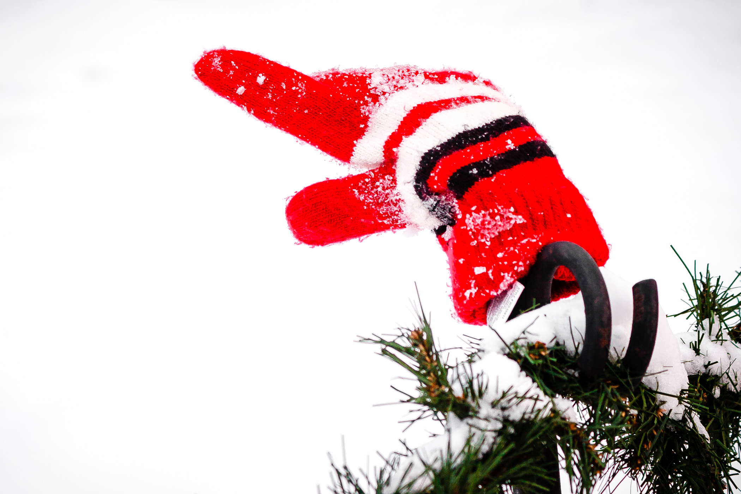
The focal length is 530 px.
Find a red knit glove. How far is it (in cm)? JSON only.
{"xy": [420, 165], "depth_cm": 25.7}
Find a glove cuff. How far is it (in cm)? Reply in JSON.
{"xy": [513, 231], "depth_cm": 22.9}
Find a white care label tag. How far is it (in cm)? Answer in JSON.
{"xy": [503, 305], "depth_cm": 22.6}
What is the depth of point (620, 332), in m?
0.19
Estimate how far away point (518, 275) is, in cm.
22.1
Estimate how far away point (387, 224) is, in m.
0.29
